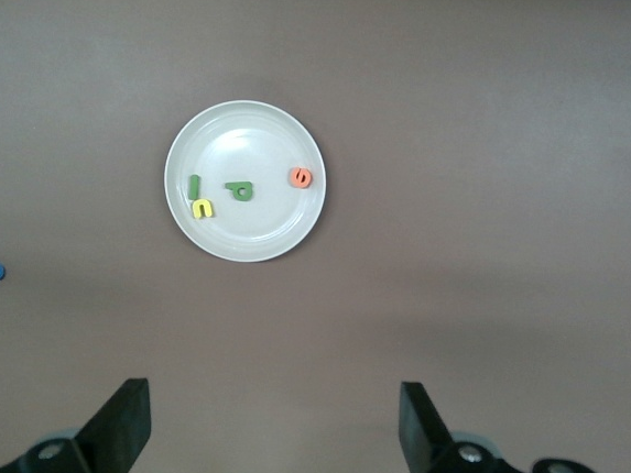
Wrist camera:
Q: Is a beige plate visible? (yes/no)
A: yes
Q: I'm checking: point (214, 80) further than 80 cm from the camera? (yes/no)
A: no
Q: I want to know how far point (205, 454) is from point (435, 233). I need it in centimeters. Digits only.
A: 45.6
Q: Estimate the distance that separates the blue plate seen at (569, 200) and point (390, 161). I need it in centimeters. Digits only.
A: can't see any blue plate
